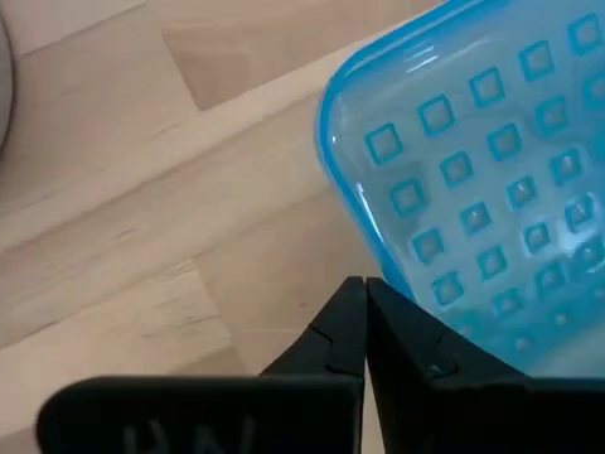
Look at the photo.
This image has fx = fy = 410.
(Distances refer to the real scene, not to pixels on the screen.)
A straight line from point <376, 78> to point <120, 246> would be 107 mm long.
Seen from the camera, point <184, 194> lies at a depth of 152 mm.
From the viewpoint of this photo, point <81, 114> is 153 mm away.
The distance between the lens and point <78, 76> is 154 mm.
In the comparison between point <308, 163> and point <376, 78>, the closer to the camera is point <376, 78>.
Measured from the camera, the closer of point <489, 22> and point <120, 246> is point <489, 22>.
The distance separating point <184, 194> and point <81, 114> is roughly 48 mm.
